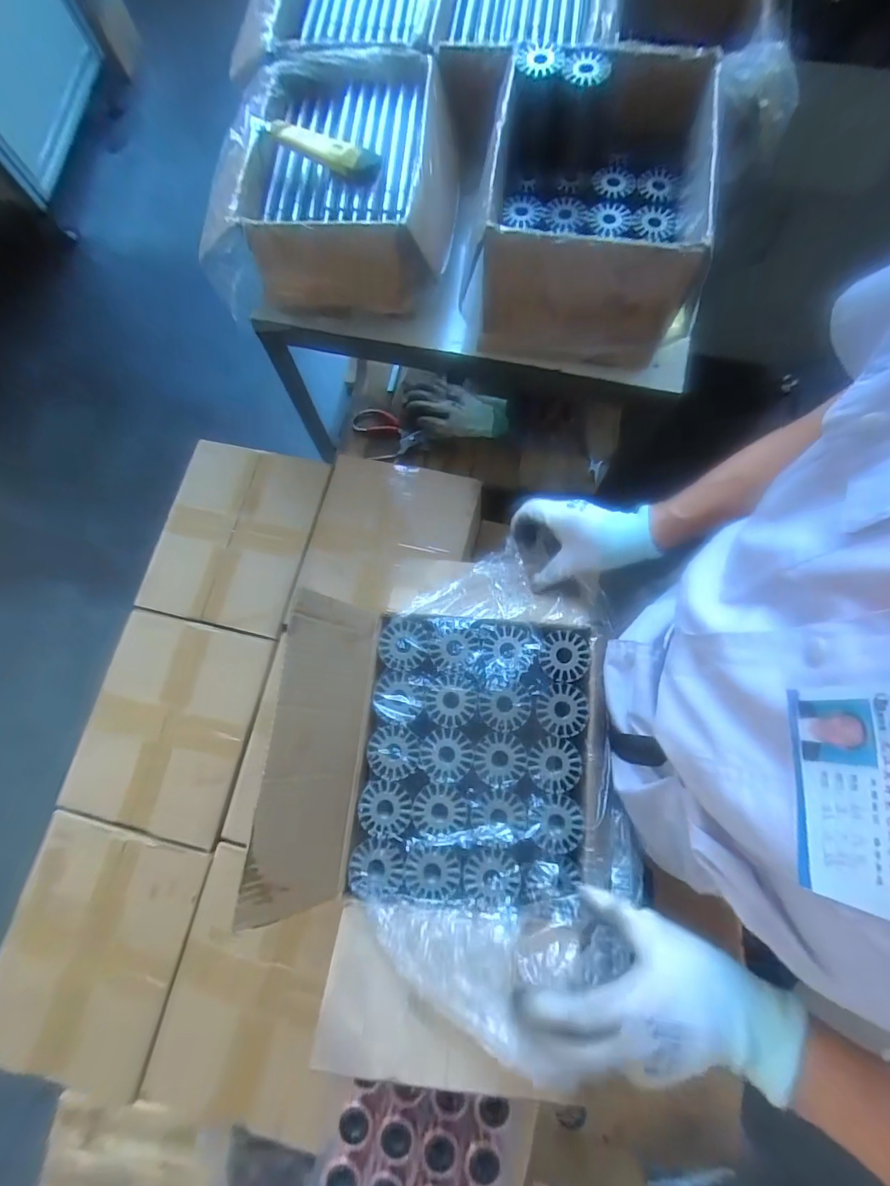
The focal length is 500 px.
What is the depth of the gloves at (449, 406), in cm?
92.1
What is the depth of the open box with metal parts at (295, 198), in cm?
61.5
